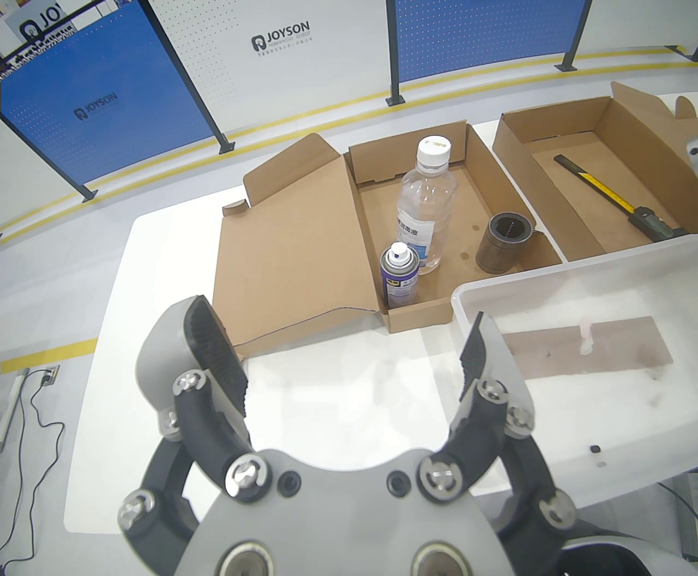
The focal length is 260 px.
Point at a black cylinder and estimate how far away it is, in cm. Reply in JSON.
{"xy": [504, 243], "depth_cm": 31.1}
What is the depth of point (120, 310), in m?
0.472
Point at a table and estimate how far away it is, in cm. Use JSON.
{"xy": [163, 245], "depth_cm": 53.0}
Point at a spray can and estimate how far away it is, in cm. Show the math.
Pixel: (401, 275)
Opposite edges: (381, 275), (418, 275)
Size in the image = 418 - 381 = 37 px
Actual size ≈ 4.1 cm
Depth = focal length · actual size / size in the image = 260 · 4.1 / 37 = 28.8 cm
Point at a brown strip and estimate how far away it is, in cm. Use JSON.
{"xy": [573, 348], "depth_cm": 30.5}
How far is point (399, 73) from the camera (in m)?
1.994
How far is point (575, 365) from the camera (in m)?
0.296
